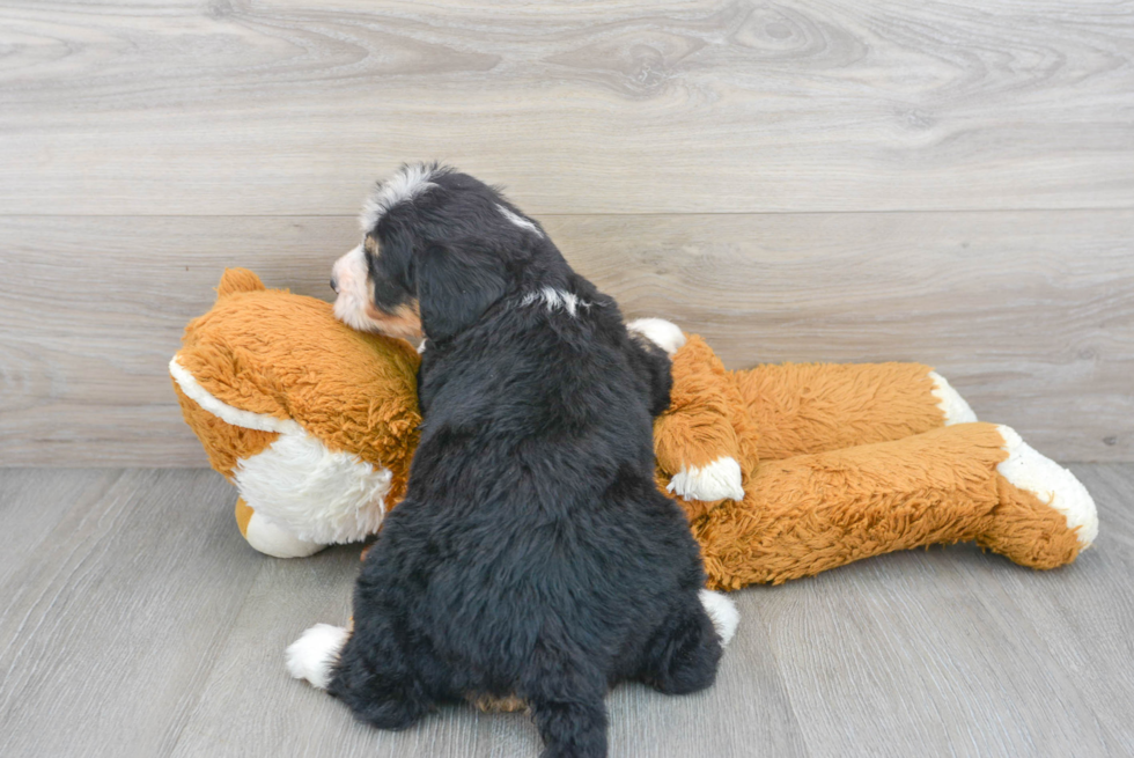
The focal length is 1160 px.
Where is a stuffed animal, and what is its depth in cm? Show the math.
Location: (712, 449)
Edge pixels: (177, 394), (1094, 505)
Size in the image = √((1094 - 177)² + (505 - 394)²) = 924 px
Real size ≈ 62.0 cm
Depth = focal length · real size / size in the image = 1160 · 62.0 / 924 = 77.8 cm
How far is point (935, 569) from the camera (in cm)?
81.9
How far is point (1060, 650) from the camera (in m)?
0.738
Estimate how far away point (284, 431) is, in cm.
73.4
